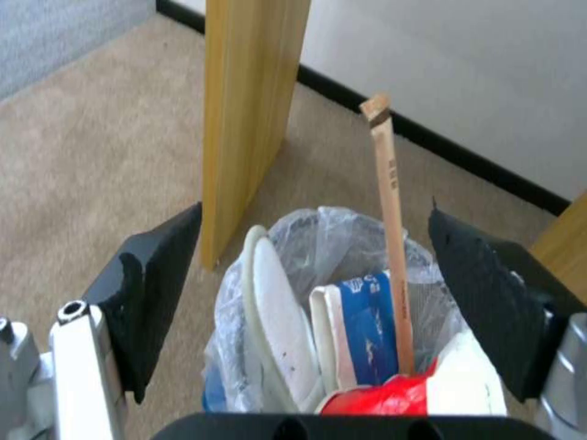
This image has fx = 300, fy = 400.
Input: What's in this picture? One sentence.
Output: A gripper's view down into a plastic-lined bin holding a thin wooden strip, a blue-and-white item and other white and red items, on a beige carpet near a white wall.
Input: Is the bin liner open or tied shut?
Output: The liner is open at the top.
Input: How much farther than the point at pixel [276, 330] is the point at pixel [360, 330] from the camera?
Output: From the camera, the point at pixel [360, 330] is more distant than the point at pixel [276, 330] by 4.9 cm.
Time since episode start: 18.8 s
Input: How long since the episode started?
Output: It has been 18.8 s since the episode started.
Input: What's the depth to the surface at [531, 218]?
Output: In camera coordinates, the surface at [531, 218] has a depth of 85.8 cm.
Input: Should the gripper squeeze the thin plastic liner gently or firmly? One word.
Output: Gently
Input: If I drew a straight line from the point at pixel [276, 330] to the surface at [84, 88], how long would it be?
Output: The point at pixel [276, 330] and the surface at [84, 88] sit about 80.0 cm from each other.
